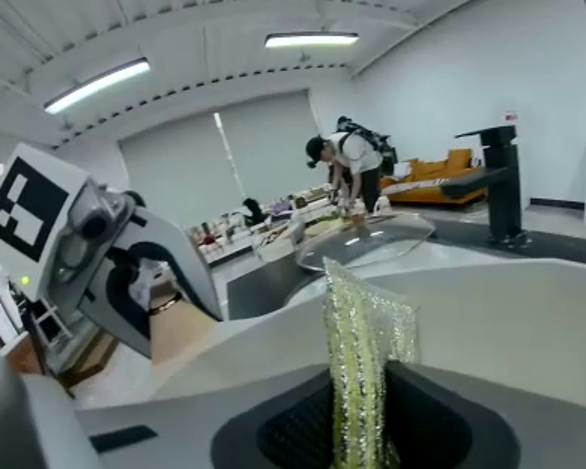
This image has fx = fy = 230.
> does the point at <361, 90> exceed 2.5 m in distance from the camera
yes
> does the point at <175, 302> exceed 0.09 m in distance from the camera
yes
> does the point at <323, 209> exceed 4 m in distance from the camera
yes
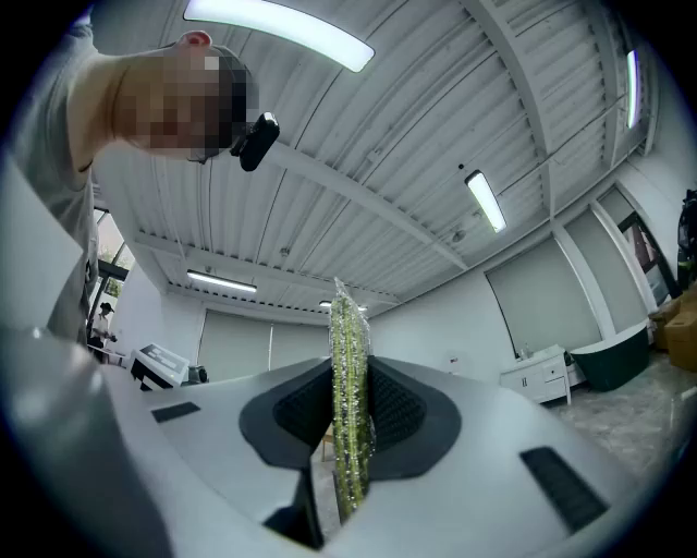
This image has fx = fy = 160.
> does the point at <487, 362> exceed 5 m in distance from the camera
no
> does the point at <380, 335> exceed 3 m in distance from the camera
yes
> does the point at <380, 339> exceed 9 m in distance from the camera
no
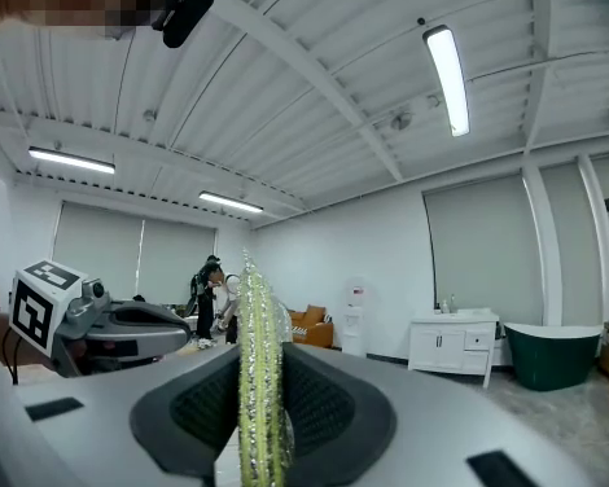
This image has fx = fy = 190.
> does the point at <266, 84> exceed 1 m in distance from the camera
yes
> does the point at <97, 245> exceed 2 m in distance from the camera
yes
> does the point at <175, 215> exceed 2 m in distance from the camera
yes
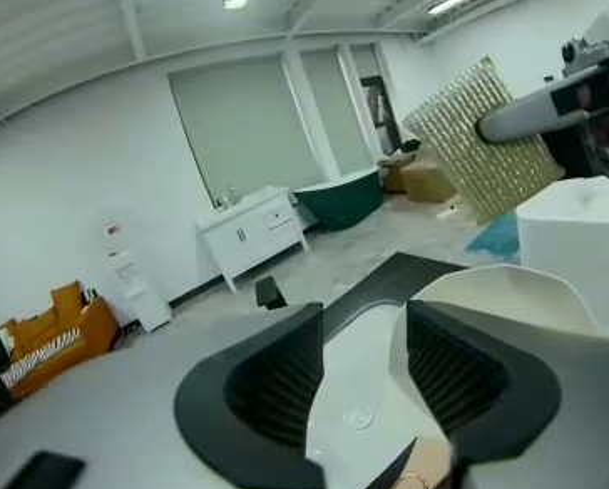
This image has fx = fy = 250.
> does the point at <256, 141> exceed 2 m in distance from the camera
yes
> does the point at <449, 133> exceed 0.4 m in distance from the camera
no
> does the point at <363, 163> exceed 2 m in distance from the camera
yes
